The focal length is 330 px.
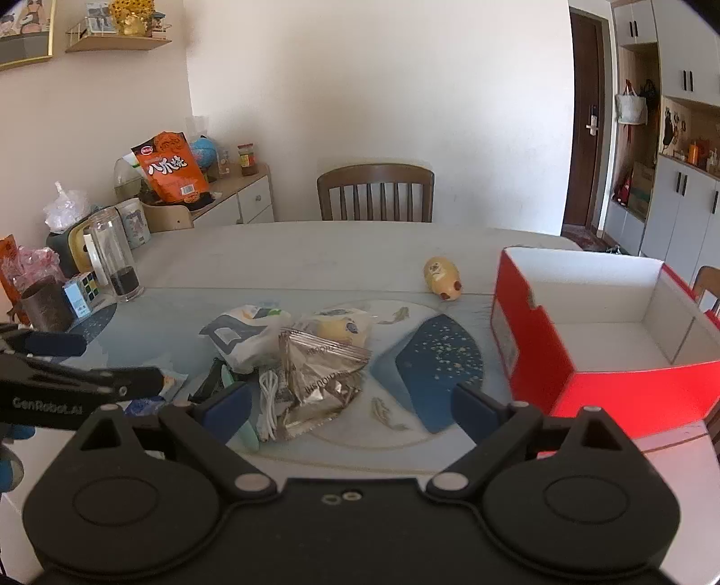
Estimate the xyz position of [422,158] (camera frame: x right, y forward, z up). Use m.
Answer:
(0.276, 1.226, 0.595)

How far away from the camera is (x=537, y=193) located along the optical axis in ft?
3.947

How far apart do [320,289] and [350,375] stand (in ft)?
0.740

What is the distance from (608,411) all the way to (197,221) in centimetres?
99.7

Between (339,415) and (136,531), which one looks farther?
(339,415)

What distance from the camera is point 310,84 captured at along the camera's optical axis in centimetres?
110.9

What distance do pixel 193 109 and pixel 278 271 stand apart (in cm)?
119.6

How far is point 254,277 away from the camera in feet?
1.866

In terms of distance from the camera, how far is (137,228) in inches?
29.92

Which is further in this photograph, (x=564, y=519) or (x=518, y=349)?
(x=518, y=349)

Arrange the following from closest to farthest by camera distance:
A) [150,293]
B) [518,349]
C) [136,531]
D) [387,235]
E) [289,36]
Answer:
[136,531] → [518,349] → [150,293] → [387,235] → [289,36]

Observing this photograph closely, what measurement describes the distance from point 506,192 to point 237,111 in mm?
1190

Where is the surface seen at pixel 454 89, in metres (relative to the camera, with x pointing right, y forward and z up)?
(0.384, 1.040, 0.833)

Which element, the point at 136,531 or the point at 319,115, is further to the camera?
the point at 319,115

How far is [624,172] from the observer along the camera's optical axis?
6.624 feet

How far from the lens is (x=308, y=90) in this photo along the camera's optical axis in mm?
1124

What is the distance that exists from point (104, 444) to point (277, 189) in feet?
4.799

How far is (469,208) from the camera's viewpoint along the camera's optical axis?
130.4 cm

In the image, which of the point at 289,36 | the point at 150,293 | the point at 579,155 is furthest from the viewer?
the point at 579,155

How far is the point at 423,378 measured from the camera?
0.353 meters

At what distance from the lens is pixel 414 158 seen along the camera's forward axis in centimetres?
123.3

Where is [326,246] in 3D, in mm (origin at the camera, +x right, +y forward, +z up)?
(-52, 656, 122)

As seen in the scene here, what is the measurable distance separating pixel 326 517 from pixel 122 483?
3.9cm
